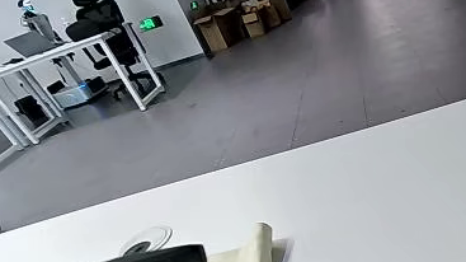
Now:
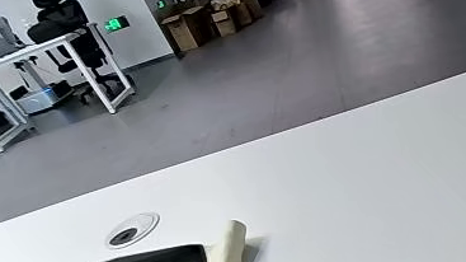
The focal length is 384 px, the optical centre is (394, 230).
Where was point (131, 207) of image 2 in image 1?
[146, 220]
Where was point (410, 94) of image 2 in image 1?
[423, 115]
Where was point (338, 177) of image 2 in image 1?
[344, 201]
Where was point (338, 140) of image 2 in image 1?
[347, 161]
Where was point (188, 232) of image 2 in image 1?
hidden
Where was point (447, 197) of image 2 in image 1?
[448, 231]
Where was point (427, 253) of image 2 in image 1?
out of view
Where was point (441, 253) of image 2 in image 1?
out of view
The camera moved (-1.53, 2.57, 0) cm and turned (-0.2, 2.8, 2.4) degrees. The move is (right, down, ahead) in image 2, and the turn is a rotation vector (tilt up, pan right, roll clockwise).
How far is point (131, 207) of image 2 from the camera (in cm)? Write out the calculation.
In image 1: (146, 220)
Lens distortion: small
Corrected for the turn = (146, 220) rotated by (0.2, -2.8, -2.4) degrees = (118, 229)
Parallax in y = 229 - 207 = 22 px
Pixels from centre = 229 - 230 = -1 px
Depth = (focal length * move down - pixels from centre * move ahead) / parallax = (384 * 2.57 - (-1) * 0) / 22 = (986.88 - 0) / 22 = 986.88 / 22 = 44.9 cm
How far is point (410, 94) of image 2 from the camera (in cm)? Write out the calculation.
In image 1: (423, 115)
Lens distortion: small
Corrected for the turn = (423, 115) rotated by (0.2, -2.8, -2.4) degrees = (399, 113)
Parallax in y = 113 - 94 = 19 px
Pixels from centre = 113 - 230 = -117 px
Depth = (focal length * move down - pixels from centre * move ahead) / parallax = (384 * 2.57 - (-117) * 0) / 19 = (986.88 - 0) / 19 = 986.88 / 19 = 51.9 cm
